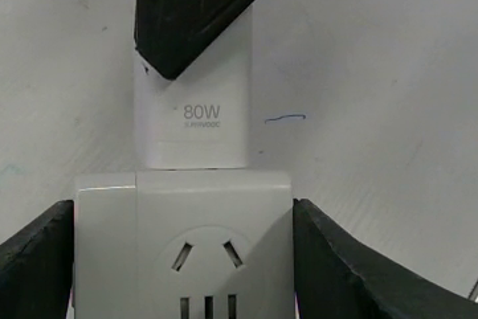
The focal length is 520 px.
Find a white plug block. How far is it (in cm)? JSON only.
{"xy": [186, 302], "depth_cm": 12.9}
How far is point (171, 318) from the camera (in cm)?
12.8
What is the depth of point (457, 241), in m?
0.280
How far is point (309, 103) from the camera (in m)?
0.297
